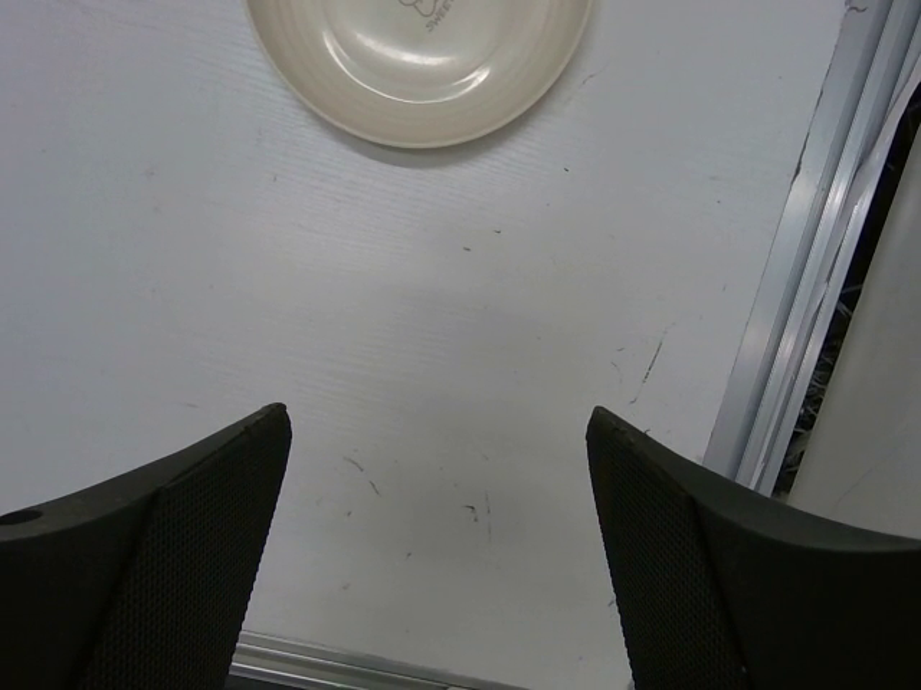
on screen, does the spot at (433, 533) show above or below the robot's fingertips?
below
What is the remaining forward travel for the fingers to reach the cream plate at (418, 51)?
27.4 cm
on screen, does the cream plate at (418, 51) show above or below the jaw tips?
above
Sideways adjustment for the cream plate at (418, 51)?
left by 2.1 cm
